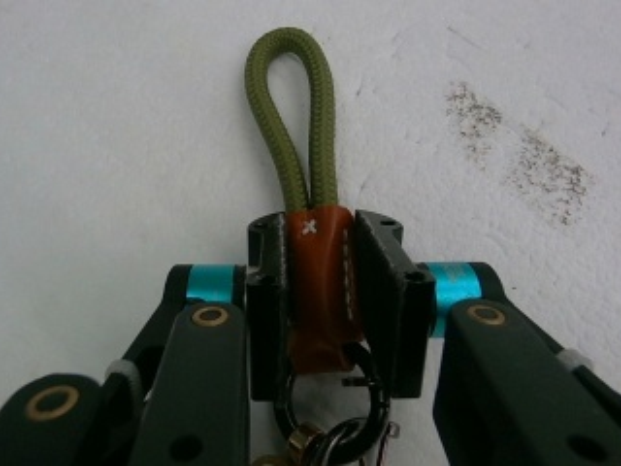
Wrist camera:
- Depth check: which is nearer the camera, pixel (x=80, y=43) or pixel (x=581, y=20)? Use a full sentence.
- The nearer to the camera, of pixel (x=80, y=43) and pixel (x=581, y=20), is pixel (x=80, y=43).
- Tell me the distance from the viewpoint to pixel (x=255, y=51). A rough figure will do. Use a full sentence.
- Looking through the camera, pixel (x=255, y=51) is about 13 cm away.
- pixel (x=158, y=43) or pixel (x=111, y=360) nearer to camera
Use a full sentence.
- Of pixel (x=158, y=43) and pixel (x=111, y=360), the camera is closer to pixel (x=111, y=360).
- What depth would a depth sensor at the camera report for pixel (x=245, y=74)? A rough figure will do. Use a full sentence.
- From the lens, pixel (x=245, y=74) is about 13 cm away.
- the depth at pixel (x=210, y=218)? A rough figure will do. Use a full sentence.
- The z-distance from the camera to pixel (x=210, y=218) is 12 cm.
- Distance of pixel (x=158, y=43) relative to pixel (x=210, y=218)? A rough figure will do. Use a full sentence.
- Pixel (x=158, y=43) lies at a distance from pixel (x=210, y=218) of about 7 cm.
